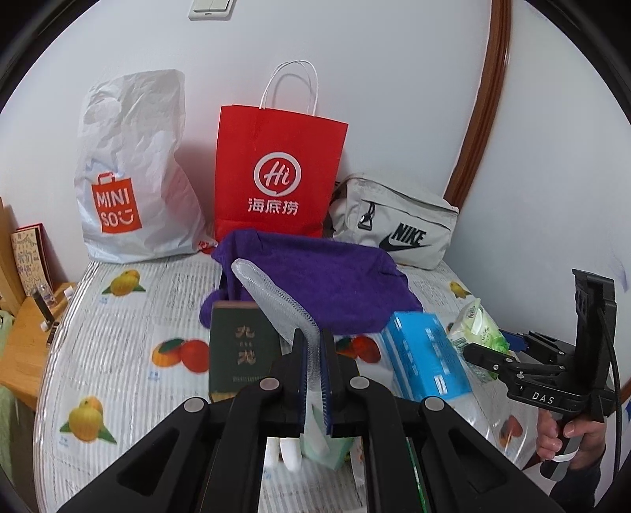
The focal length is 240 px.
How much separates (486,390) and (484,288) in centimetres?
43.4

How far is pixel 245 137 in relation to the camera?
13.83 inches

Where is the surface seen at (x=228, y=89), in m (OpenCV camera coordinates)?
(-0.170, -0.379, 0.368)

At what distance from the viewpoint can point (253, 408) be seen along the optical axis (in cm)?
6.0

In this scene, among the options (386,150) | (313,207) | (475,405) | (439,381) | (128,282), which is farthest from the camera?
(386,150)

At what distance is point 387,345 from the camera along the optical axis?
0.355m

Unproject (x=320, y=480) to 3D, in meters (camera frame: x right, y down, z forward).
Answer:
(0.009, 0.221, 0.190)

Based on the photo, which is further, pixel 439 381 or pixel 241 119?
pixel 241 119

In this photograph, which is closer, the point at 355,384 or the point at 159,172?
the point at 355,384

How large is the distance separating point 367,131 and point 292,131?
0.854ft

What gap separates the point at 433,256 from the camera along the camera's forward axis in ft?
1.863

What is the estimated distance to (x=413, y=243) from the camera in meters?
0.537

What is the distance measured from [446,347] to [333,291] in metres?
0.218

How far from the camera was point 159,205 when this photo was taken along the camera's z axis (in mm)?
300

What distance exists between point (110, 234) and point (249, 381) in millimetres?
329

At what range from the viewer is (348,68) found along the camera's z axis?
0.398m

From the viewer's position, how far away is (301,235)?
49.2 cm

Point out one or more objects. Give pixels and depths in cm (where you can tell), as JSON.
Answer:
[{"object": "fruit-print tablecloth", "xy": [130, 315], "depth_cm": 28.7}, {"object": "blue box", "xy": [426, 355], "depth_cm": 28.9}, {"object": "dark green book", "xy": [239, 350], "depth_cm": 23.6}, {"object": "thin white mesh cloth", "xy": [271, 299]}, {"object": "purple towel", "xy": [327, 285], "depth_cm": 44.3}, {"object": "grey Nike pouch", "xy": [394, 225], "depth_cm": 51.6}]
